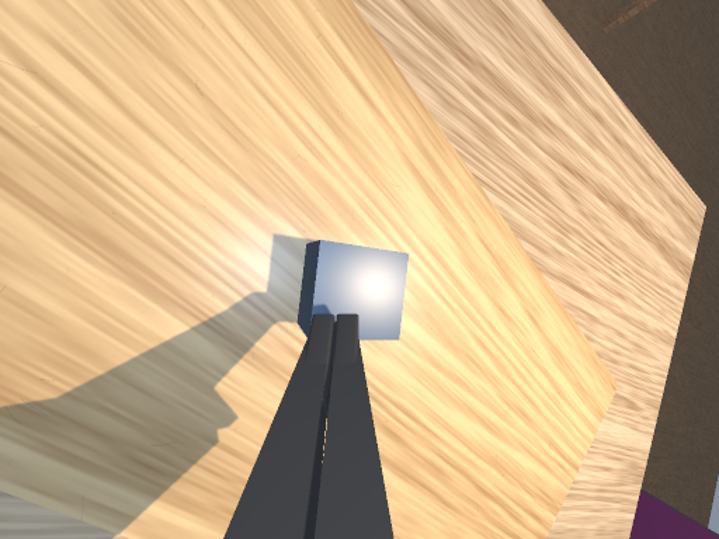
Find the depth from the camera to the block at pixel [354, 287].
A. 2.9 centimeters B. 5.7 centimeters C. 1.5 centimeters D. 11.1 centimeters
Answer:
D. 11.1 centimeters
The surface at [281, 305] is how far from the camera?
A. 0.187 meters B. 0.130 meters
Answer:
B. 0.130 meters
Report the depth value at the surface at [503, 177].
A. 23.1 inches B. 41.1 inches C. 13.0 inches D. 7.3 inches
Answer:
D. 7.3 inches
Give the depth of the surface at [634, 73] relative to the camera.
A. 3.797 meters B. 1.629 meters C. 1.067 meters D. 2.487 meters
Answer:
B. 1.629 meters
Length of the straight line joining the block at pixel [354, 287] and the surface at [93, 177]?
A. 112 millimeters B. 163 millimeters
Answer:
A. 112 millimeters
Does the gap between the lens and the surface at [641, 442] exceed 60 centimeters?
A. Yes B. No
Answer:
B. No
